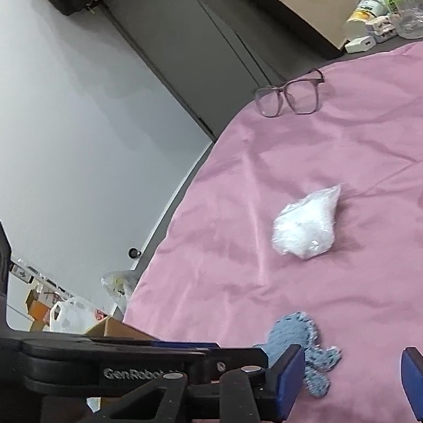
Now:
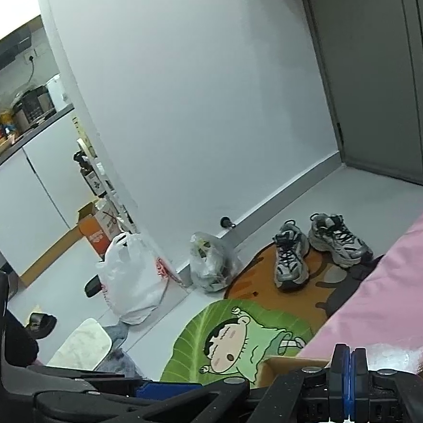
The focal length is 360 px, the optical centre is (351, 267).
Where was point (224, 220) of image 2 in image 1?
[132, 251]
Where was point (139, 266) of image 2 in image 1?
[79, 325]
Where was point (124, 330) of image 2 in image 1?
hidden
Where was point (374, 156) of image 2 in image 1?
hidden
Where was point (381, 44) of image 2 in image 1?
[192, 33]
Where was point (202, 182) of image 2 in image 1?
[97, 229]
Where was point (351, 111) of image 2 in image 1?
[202, 102]
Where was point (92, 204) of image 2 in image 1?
[33, 291]
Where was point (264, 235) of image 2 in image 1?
hidden
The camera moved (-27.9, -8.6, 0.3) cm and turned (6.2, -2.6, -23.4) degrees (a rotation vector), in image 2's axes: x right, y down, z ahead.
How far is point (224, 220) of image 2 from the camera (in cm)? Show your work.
In image 1: (132, 251)
Lens distortion: too large to triangulate
Depth ≈ 132.1 cm
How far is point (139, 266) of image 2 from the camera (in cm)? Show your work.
In image 1: (79, 325)
Lens distortion: too large to triangulate
Depth ≈ 115.9 cm
